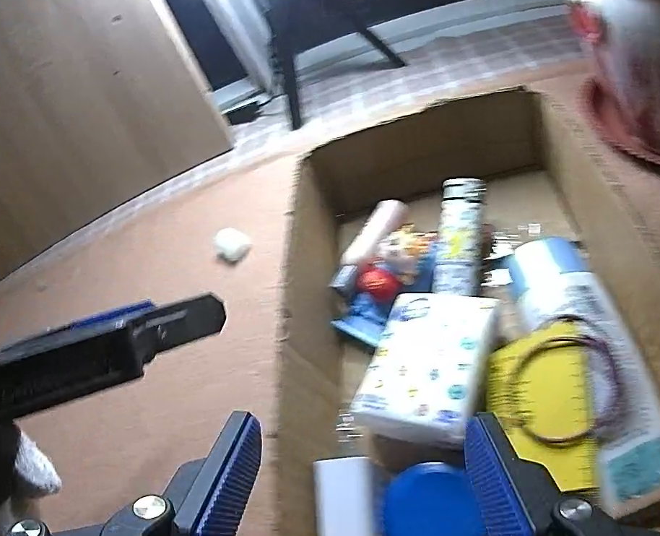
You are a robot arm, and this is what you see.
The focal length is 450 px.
> Which object lies further away from the lens, the filled cardboard box seen at (309, 268) or point (323, 181)?
Point (323, 181).
> Order point (64, 102) and point (397, 228) by distance to the camera: which is closest?
Point (397, 228).
> How much more distant than point (588, 244) is point (122, 112)?
24.5 centimetres.
> Straight-line distance, point (122, 112) to the filled cardboard box seen at (309, 268)?
36.8 centimetres.
> I need to know which of point (313, 215) and point (562, 134) is farther from the camera.
Point (313, 215).
